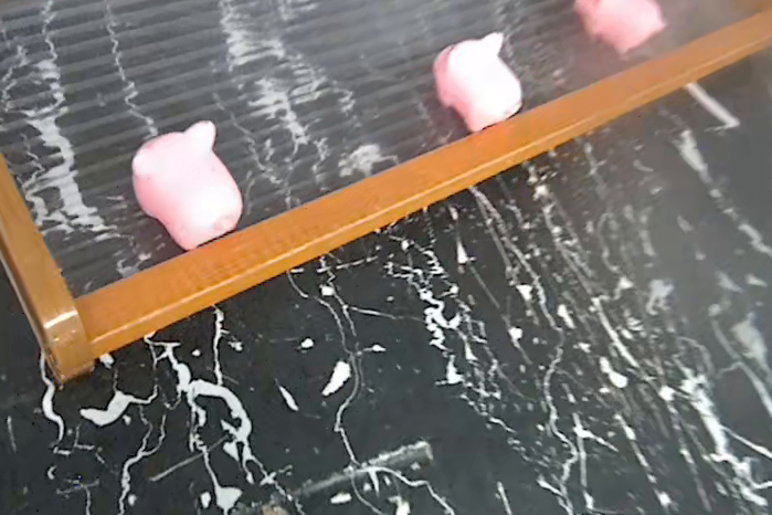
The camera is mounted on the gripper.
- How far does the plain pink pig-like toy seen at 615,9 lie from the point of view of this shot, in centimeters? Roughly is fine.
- About 41 cm
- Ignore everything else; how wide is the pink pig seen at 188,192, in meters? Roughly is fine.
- About 0.03 m
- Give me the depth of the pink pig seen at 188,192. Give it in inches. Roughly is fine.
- About 10 in
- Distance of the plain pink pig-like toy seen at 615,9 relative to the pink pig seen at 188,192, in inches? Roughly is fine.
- About 10 in
